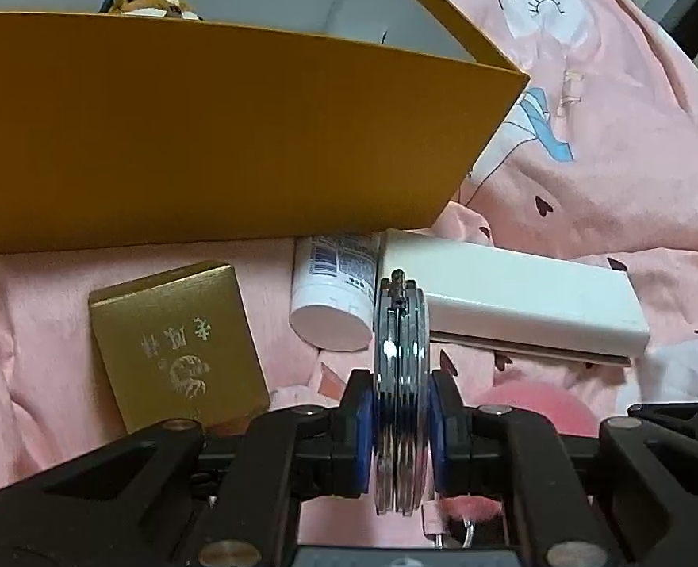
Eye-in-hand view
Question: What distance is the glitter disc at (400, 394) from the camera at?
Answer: Approximately 13.8 cm

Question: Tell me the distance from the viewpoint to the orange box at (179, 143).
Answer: Approximately 23.6 cm

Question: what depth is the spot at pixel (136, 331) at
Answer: Approximately 20.7 cm

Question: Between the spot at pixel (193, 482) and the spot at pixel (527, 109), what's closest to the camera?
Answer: The spot at pixel (193, 482)

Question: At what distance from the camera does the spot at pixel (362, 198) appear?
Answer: Approximately 31.8 cm

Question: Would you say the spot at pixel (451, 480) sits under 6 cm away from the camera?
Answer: No

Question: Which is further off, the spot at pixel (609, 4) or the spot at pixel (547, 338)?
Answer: The spot at pixel (609, 4)

